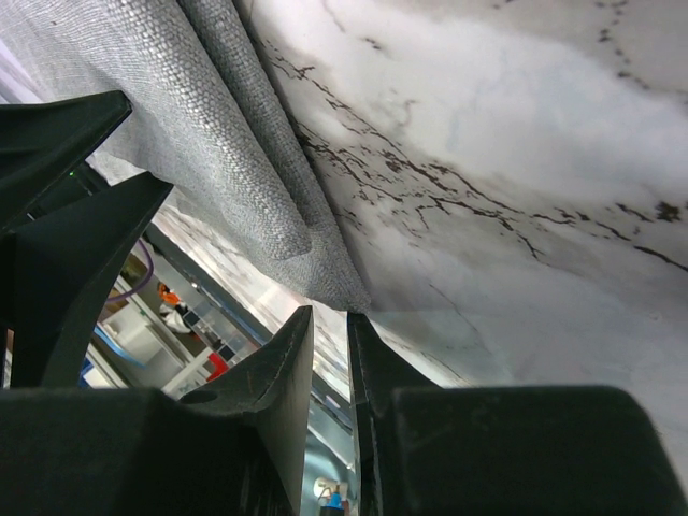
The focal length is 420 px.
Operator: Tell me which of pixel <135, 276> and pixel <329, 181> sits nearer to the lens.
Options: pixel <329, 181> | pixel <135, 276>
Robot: pixel <329, 181>
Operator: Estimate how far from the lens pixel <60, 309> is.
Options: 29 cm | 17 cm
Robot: 17 cm
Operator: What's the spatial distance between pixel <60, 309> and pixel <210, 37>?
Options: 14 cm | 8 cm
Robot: 14 cm
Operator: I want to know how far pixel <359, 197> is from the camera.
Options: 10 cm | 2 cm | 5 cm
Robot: 10 cm
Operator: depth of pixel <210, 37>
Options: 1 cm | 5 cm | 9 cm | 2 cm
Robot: 9 cm
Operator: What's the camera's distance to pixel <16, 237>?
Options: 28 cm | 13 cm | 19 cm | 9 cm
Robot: 19 cm
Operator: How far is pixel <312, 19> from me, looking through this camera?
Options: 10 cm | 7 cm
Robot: 7 cm
